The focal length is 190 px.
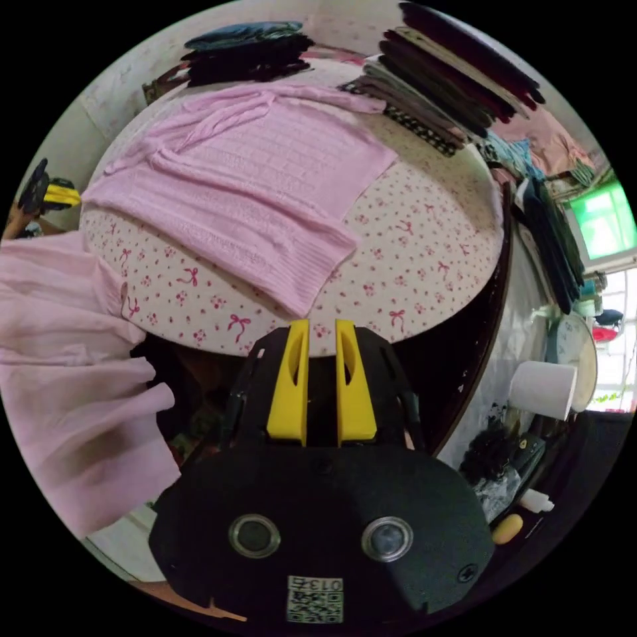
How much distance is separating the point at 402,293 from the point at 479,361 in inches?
8.18

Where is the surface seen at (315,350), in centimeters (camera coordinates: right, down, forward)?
(-0.5, 3.3, 22.8)

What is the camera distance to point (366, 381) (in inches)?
3.03

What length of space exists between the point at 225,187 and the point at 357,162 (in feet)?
0.741

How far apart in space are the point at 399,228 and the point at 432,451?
376 mm

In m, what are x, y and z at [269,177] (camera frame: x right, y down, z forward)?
(-0.076, -0.217, 0.223)

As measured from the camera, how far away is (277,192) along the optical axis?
0.736ft

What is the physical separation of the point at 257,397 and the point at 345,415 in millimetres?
36

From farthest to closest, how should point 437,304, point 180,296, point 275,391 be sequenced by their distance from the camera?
1. point 437,304
2. point 180,296
3. point 275,391

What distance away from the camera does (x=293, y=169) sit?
230mm

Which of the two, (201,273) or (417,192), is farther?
(417,192)

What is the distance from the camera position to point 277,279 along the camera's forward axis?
22.2cm

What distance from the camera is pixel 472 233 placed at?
0.290 metres

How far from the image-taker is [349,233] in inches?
9.53

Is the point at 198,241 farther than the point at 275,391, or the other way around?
the point at 198,241

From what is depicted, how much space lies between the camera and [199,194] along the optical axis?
8.19 inches

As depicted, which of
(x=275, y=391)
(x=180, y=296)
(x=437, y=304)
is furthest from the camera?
(x=437, y=304)

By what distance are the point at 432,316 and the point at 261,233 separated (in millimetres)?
274

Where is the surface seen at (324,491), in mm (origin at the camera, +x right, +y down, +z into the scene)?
(1, 46, 38)

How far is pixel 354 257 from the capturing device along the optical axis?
24.2 cm

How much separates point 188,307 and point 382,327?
259mm

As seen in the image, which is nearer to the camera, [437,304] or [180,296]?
[180,296]

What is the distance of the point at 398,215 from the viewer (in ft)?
0.847
